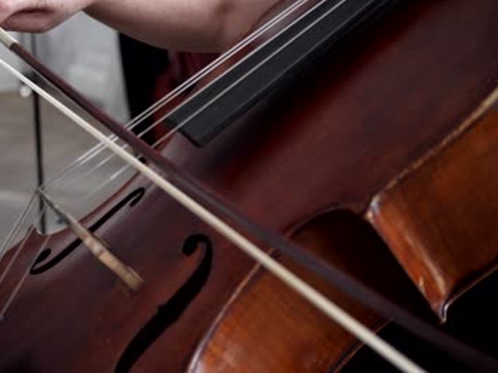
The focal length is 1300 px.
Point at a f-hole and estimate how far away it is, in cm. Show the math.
Pixel: (77, 242)
Opposite edges: (30, 273), (143, 189)
Apparent size = √((143 - 30)² + (273 - 189)²) = 141 px
Actual size ≈ 11.5 cm
Depth = focal length × actual size / apparent size = 1300 × 11.5 / 141 = 106.0 cm
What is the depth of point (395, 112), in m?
0.937
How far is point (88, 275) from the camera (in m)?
0.996
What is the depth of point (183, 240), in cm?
95.9
